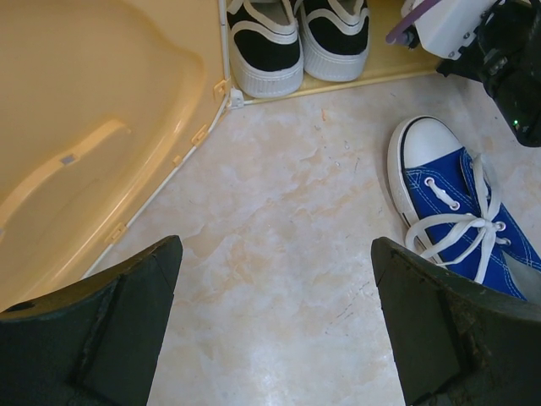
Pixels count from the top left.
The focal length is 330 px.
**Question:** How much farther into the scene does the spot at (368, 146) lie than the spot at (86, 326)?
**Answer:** 29.8 cm

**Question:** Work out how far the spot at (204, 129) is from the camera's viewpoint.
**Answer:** 33.5 cm

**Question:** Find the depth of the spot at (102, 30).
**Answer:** 16.8 cm

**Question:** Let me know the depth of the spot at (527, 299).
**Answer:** 31.1 cm

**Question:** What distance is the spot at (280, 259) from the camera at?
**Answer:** 33.6 cm

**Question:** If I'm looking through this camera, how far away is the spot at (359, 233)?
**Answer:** 35.0 cm

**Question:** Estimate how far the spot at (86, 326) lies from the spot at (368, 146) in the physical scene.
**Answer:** 34.7 cm

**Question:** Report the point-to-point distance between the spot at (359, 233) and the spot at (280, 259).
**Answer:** 8.9 cm

